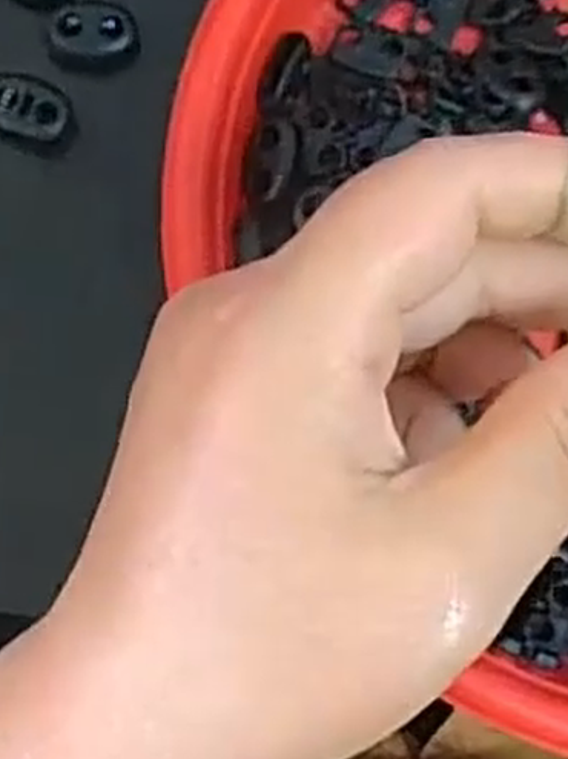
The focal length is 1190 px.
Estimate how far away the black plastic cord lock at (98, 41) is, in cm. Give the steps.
Opposite edges: (47, 37), (139, 37)
Real span ≈ 2.3 cm
Apparent span = 139 - 47 = 92 px
Depth = focal length × real span / apparent span = 1190 × 2.3 / 92 = 29.8 cm
